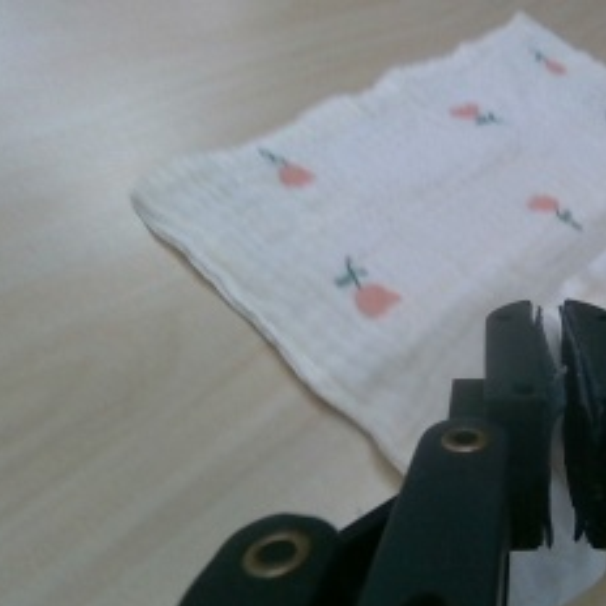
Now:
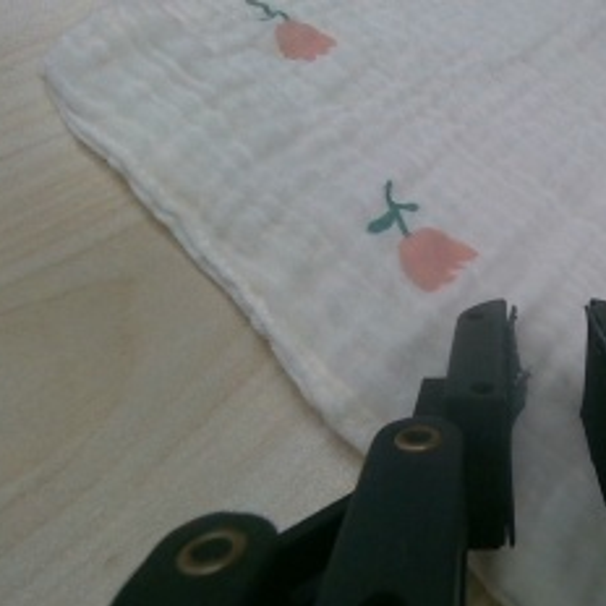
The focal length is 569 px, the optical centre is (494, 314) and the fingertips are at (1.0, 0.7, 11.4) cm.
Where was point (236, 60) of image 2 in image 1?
[254, 187]
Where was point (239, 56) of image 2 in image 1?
[255, 185]
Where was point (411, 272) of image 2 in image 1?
[362, 309]
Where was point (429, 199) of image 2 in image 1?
[374, 268]
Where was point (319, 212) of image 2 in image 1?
[306, 274]
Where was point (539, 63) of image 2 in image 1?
[446, 188]
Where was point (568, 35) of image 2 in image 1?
[466, 170]
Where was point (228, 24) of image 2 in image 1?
[249, 167]
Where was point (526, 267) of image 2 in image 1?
[432, 307]
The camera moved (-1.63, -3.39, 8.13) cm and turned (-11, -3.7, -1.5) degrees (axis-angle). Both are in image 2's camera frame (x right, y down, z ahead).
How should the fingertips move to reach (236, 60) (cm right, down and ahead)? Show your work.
Same point in image 1: (254, 187)
Lens distortion: small
Without the rotation = (254, 187) rotated by (11, 3.7, 1.5) degrees = (287, 64)
Shift in x = 287 - 236 = 51 px
Pixels from centre = 287 - 494 = -207 px
Depth = (focal length * move right - pixels from centre * move ahead) / shift = (569 * (-1.63) - (-207) * 8.13) / 51 = (-927.47 - (-1682.91)) / 51 = 755.44 / 51 = 14.8 cm
Right of the camera = (x - centre x) * depth / focal length = (236 - 494) * 14.8 / 569 = -6.7 cm
Down from the camera = (y - centre y) * depth / focal length = (60 - 314) * 14.8 / 569 = -6.6 cm
From the fingertips = (right, down, depth) - fingertips = (-6.7, -6.6, 14.8) - (1.0, 0.7, 11.4) = (-7.7, -7.3, 3.4) cm
Would closing now pinch that exact spot? no
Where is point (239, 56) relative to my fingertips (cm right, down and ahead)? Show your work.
Same point in image 1: (255, 185)
Lens distortion: small
Without the rotation = (255, 185) rotated by (11, 3.7, 1.5) degrees = (288, 62)
Shift in x = 288 - 239 = 49 px
Pixels from centre = 288 - 494 = -206 px
Depth = (focal length * move right - pixels from centre * move ahead) / shift = (569 * (-1.63) - (-206) * 8.13) / 49 = (-927.47 - (-1674.78)) / 49 = 747.31 / 49 = 15.3 cm
Right of the camera = (x - centre x) * depth / focal length = (239 - 494) * 15.3 / 569 = -6.9 cm
Down from the camera = (y - centre y) * depth / focal length = (56 - 314) * 15.3 / 569 = -6.9 cm
From the fingertips = (right, down, depth) - fingertips = (-6.9, -6.9, 15.3) - (1.0, 0.7, 11.4) = (-7.9, -7.6, 3.9) cm
Would closing now pinch that exact spot? no
